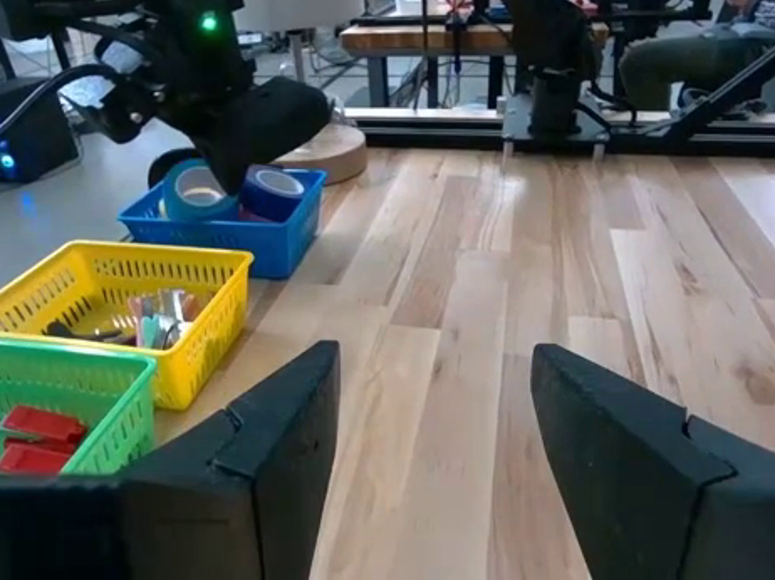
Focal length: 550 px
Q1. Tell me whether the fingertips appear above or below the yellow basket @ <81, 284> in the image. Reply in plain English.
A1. The fingertips appear below the yellow basket @ <81, 284> in the image.

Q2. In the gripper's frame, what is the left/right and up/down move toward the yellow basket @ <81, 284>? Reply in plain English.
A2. Shift 24.5 centimetres to the left and 8.5 centimetres down.

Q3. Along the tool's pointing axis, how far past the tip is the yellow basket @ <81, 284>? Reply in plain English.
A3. 28.8 centimetres in the pointing direction.

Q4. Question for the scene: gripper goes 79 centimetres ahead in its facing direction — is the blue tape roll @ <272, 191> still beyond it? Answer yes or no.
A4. No

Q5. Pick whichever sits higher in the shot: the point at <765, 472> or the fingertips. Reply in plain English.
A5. In the shot, the fingertips appear higher than the point at <765, 472>.

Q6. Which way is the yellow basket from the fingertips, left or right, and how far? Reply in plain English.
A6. Approximately 24.5 centimetres to the left.

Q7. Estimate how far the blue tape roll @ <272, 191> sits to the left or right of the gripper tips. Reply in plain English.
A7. From here, 11.2 centimetres to the left.

